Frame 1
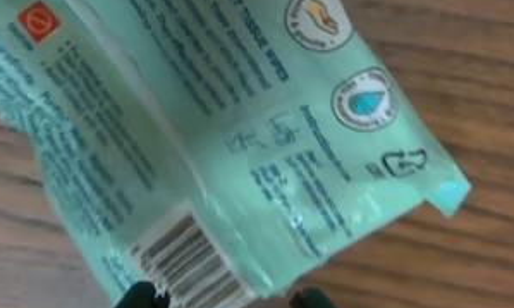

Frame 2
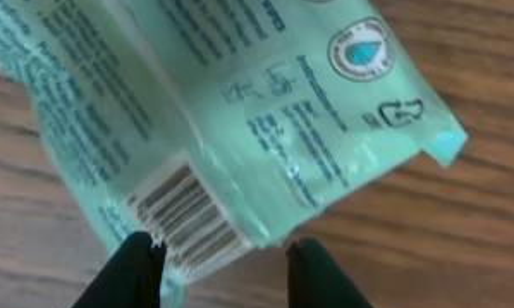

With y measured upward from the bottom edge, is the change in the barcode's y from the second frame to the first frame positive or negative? negative
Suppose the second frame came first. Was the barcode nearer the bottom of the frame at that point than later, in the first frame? no
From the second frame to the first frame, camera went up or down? up
